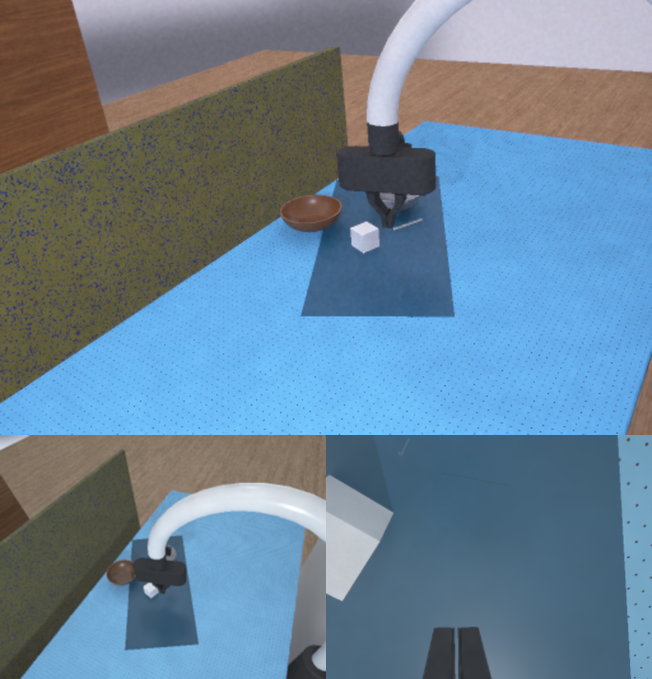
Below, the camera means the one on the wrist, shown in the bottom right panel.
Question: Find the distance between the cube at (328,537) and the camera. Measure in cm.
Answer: 11.1 cm

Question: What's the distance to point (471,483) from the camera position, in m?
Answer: 0.144 m

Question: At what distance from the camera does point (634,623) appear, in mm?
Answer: 201 mm

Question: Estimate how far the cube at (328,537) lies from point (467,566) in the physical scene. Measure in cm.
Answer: 7.6 cm

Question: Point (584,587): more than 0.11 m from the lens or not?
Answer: Yes

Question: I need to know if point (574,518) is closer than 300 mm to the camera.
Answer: Yes

